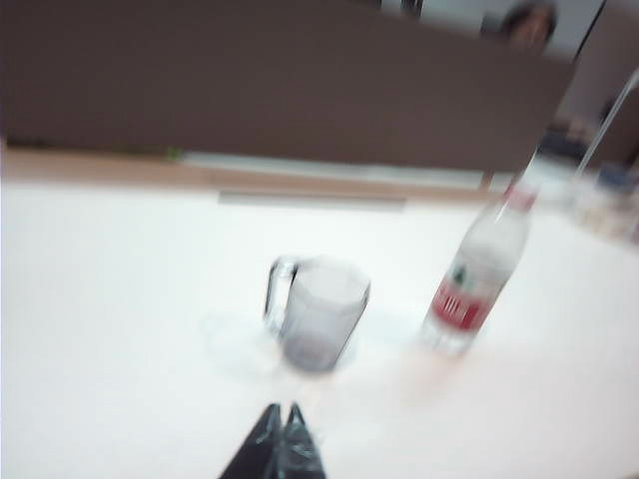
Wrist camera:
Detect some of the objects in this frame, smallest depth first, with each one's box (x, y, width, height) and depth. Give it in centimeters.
- clear glass mug: [264, 256, 106, 115]; 42.7 cm
- clear plastic water bottle: [423, 184, 113, 170]; 48.4 cm

